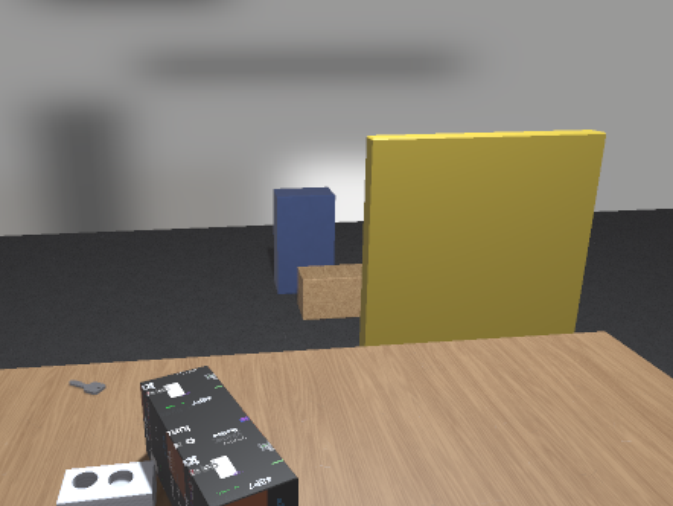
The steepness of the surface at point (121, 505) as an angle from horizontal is 90 deg.
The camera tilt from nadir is 71 deg.
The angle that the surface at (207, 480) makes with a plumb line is 90 deg.
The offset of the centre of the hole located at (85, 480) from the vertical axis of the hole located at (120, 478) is 1.2 in.
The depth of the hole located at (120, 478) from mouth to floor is 0.3 in.
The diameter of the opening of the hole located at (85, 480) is 0.9 in.
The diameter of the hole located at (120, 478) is 0.9 in.
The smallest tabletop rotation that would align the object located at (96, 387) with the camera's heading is 72 deg.
